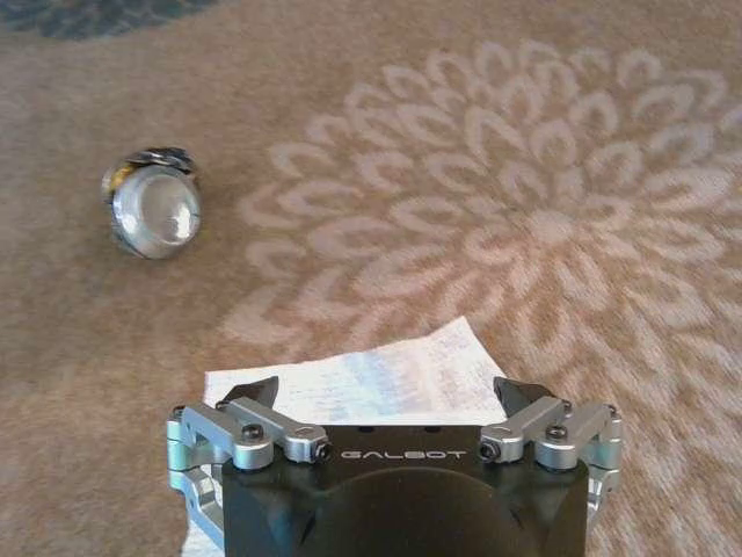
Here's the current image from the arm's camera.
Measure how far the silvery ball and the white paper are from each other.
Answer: 18.1 cm or so.
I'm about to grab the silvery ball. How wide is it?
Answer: Maybe 5.9 cm.
